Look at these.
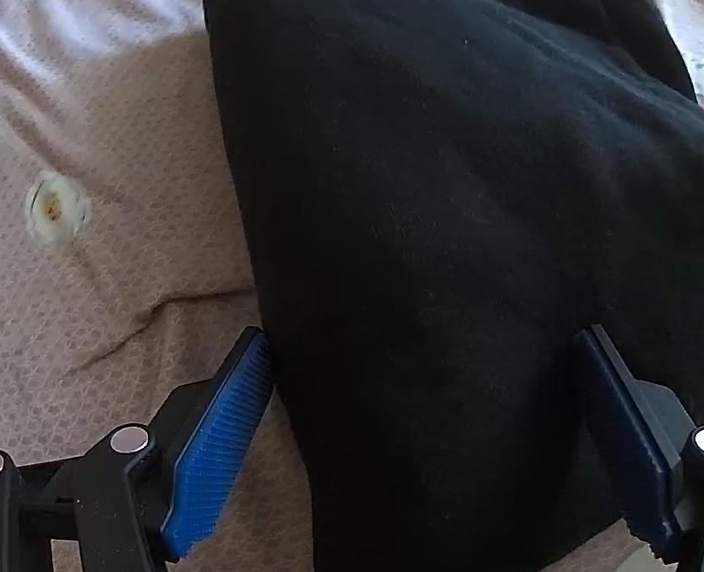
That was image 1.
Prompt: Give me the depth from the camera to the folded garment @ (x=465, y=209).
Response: 0.115 metres

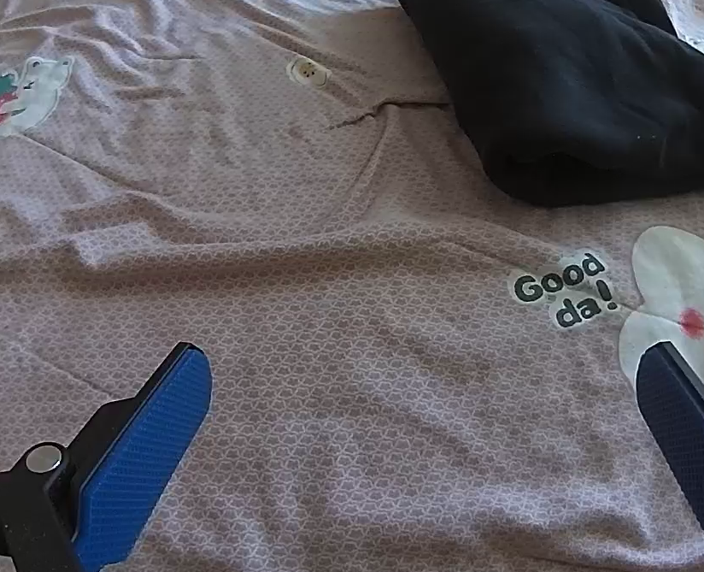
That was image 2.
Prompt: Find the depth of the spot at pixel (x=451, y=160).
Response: 0.266 metres

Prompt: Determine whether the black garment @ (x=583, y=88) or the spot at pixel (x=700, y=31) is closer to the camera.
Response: the black garment @ (x=583, y=88)

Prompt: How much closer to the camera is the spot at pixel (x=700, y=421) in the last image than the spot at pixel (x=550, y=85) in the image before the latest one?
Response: 0.057 metres

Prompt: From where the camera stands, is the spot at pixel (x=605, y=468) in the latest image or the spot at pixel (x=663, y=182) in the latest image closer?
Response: the spot at pixel (x=605, y=468) in the latest image

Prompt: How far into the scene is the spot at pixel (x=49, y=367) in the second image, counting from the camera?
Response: 0.187 metres

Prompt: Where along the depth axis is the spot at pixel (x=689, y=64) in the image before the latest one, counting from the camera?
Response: 0.248 metres

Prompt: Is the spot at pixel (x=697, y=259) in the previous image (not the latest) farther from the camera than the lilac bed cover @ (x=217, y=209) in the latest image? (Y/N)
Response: N

